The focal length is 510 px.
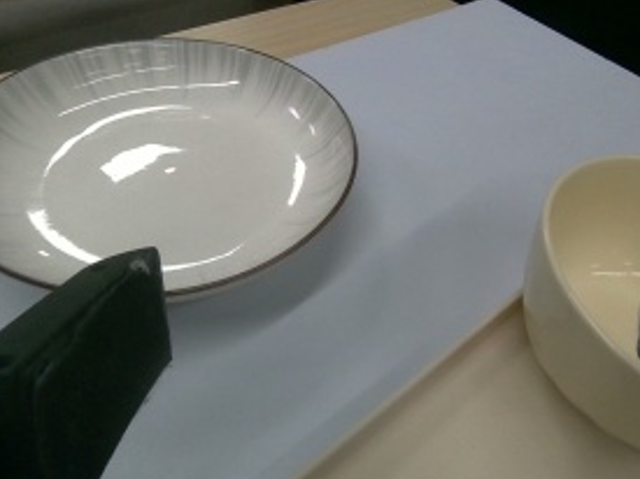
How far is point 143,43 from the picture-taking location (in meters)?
0.285

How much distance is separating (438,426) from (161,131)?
7.97 inches

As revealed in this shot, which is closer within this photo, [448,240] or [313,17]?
[448,240]

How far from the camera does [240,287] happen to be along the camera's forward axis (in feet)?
0.731

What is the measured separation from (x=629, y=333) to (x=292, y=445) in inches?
6.19

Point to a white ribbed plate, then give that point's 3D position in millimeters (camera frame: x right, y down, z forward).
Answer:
(152,168), at (-84, -36, 259)

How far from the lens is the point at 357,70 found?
343mm

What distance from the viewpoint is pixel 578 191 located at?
19.8 centimetres

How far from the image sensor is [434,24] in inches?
15.77

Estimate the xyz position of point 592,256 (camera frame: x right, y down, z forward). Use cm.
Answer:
(13.1, 0.8, 23.4)

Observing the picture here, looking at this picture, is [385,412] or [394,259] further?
[394,259]

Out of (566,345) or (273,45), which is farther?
(273,45)

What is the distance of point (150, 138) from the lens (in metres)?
0.271

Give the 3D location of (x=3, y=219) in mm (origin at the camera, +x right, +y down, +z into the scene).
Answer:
(-132, -8, 219)

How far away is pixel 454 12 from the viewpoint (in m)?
0.417

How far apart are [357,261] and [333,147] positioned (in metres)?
0.060

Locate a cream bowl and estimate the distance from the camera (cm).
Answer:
(617, 291), 23.5 cm

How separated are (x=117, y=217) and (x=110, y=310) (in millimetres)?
174

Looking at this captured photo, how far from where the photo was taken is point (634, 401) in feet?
0.466
